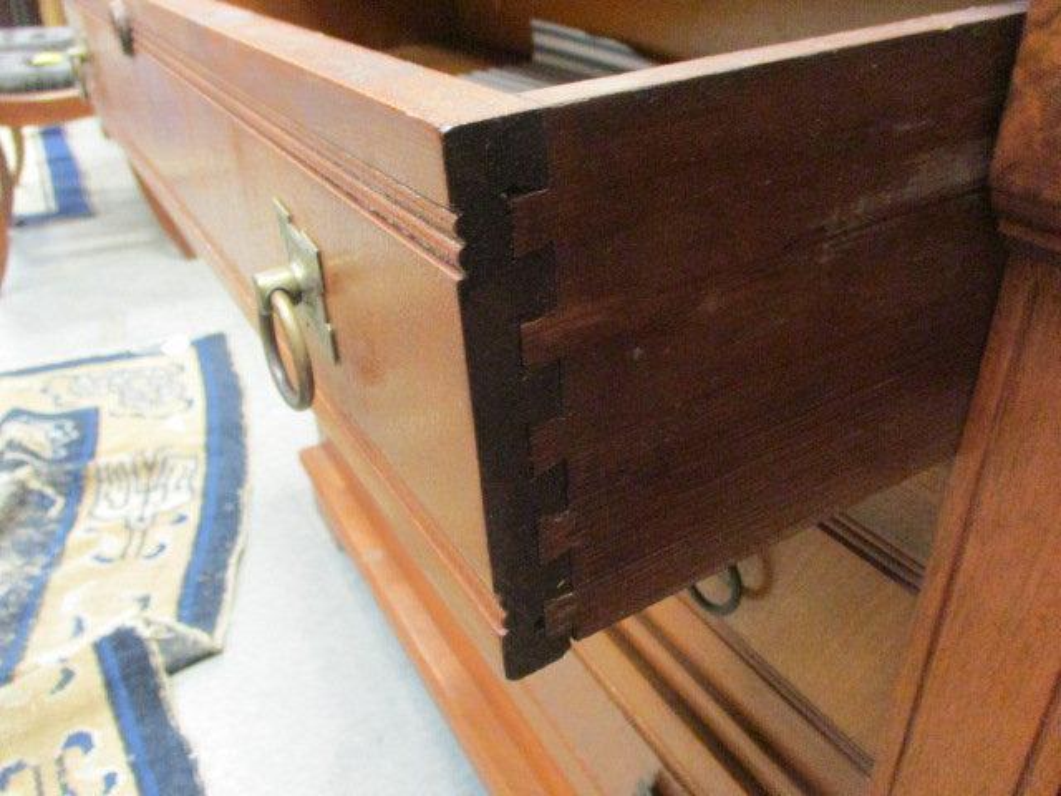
**Question:** Find the distance between the dark stained wood side at (761, 296) and the metal hardware at (285, 307).
**Answer:** approx 0.17 meters

**Question:** Tell me which of the metal hardware at (285, 307) and the dark stained wood side at (761, 296) sits nearer to the lens.
**Answer:** The dark stained wood side is nearer.

**Question:** Estimate the actual length of the metal hardware at (285, 307).
**Answer:** About 0.07 meters, I think.

**Question:** i need the depth for the brass backplate at (307, 279)
**Answer:** 0.50 meters or so.

